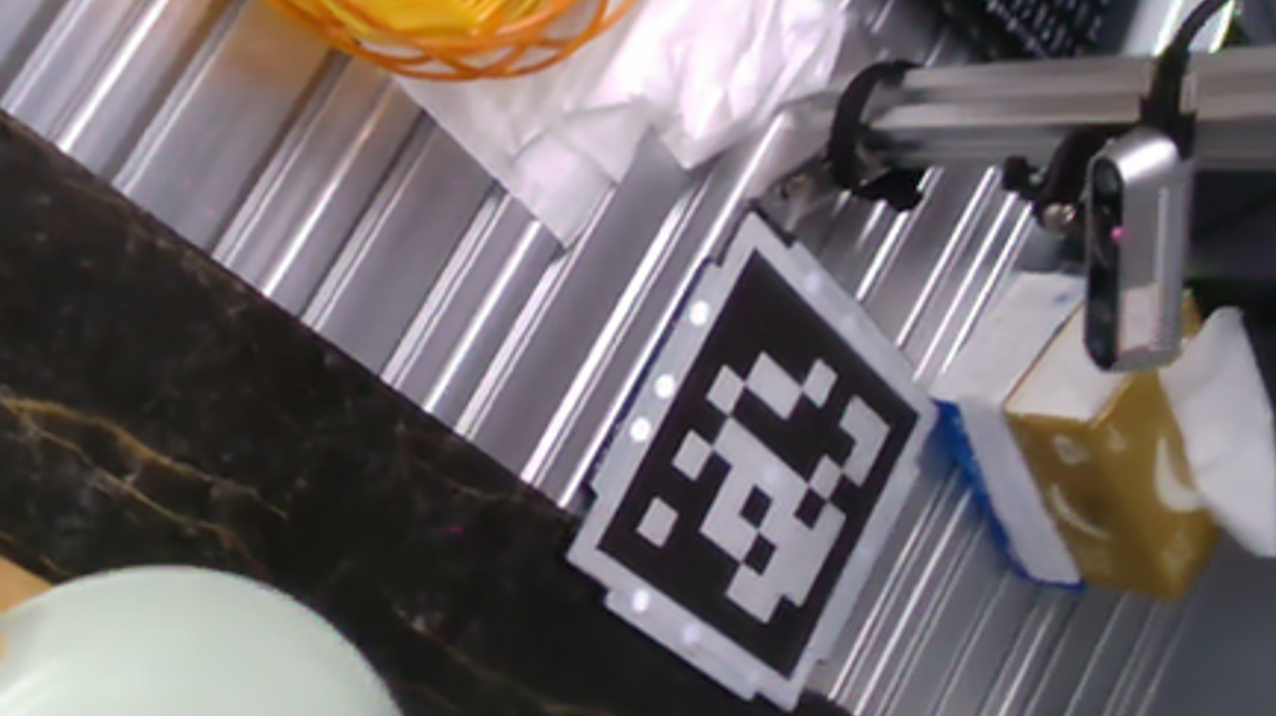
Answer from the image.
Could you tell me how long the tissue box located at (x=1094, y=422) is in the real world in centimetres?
I make the tissue box located at (x=1094, y=422) about 14.9cm.

